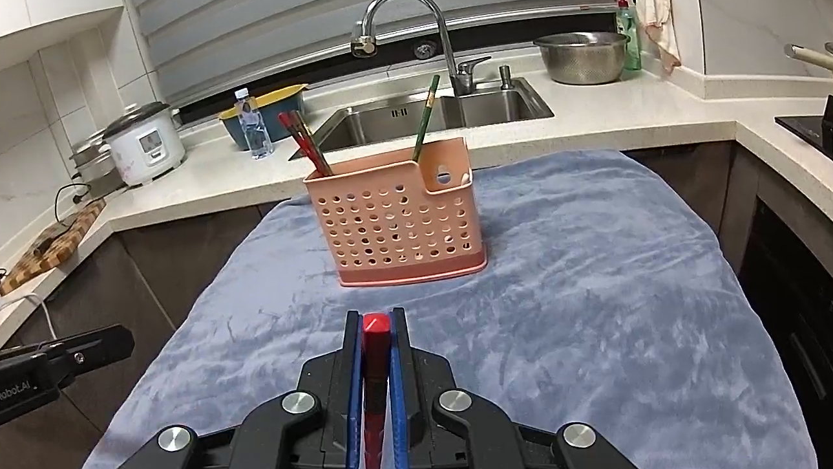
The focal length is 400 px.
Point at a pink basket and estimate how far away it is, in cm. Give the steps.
Pixel: (397, 220)
Edge pixels: (324, 236), (473, 202)
Size in pixels = √((473 − 324)² + (236 − 202)²) = 153 px
True size ≈ 17.8 cm
Distance from the camera = focal length × true size / size in pixels = 400 × 17.8 / 153 = 46.5 cm
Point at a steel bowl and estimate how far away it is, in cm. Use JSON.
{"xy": [576, 57], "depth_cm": 83.5}
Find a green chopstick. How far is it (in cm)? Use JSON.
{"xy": [429, 104], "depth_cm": 42.9}
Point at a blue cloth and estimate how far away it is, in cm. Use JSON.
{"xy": [608, 311], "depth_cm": 33.0}
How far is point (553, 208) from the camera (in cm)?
50.8
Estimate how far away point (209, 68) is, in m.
1.308
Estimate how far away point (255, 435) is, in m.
0.069
